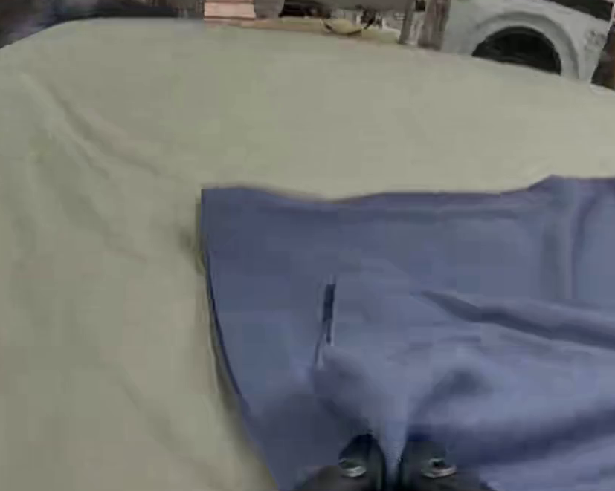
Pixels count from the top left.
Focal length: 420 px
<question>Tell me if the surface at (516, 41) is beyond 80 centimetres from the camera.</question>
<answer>yes</answer>
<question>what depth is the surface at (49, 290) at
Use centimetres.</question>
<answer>23.2 centimetres</answer>
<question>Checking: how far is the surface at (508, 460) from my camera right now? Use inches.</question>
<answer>5.5 inches</answer>
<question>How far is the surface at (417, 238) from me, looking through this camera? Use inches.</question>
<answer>10.8 inches</answer>
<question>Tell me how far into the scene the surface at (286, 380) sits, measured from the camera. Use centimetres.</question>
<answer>17.6 centimetres</answer>
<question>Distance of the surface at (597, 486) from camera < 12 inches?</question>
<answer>yes</answer>
